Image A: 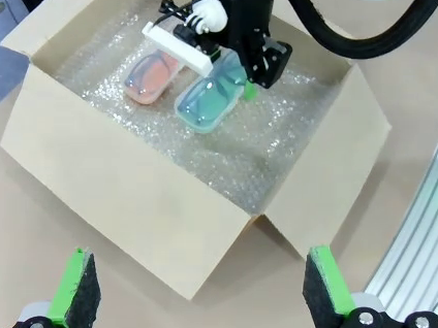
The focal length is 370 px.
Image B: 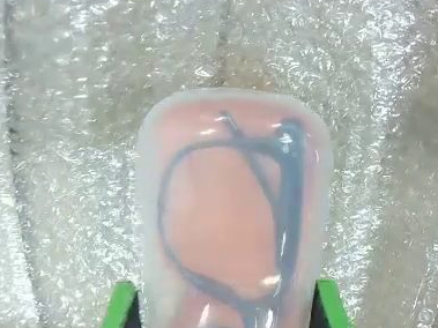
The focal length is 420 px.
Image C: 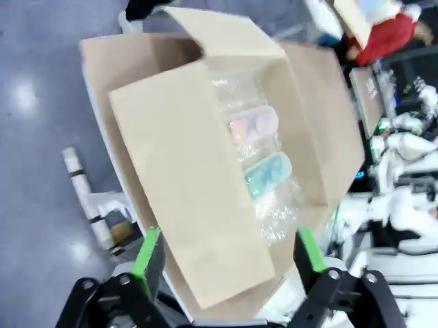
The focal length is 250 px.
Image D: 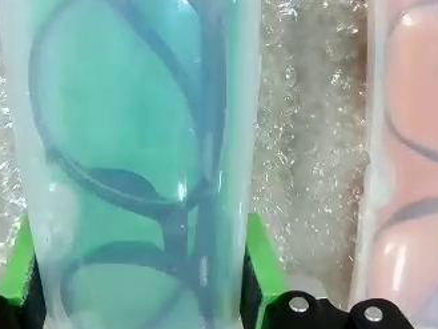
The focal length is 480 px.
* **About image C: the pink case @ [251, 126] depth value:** 53 centimeters.
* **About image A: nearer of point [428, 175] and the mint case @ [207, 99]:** The mint case @ [207, 99].
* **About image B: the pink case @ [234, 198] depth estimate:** 12 centimeters.
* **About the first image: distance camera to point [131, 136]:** 41 centimeters.
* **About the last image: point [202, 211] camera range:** 11 centimeters.
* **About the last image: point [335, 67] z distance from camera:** 17 centimeters.
